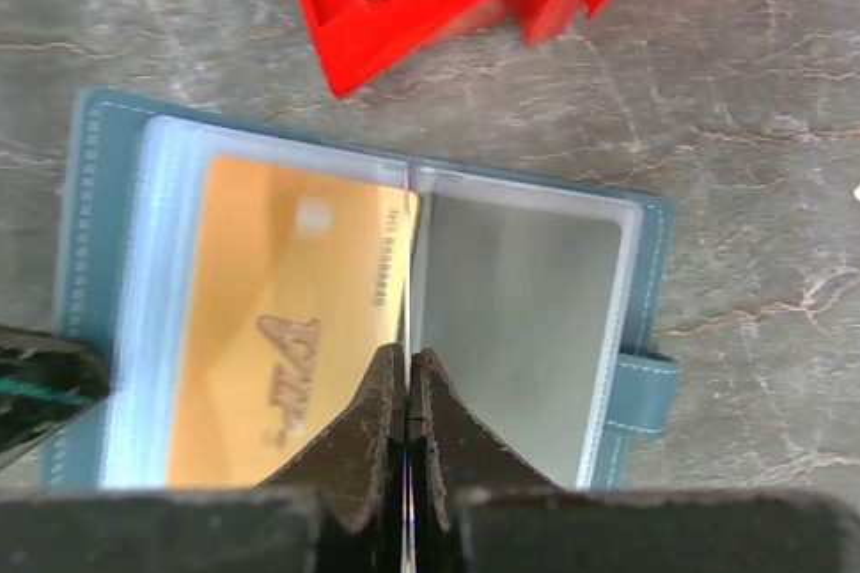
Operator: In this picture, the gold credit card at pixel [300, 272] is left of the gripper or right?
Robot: Left
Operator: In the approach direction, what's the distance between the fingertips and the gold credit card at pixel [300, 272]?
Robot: About 2.6 cm
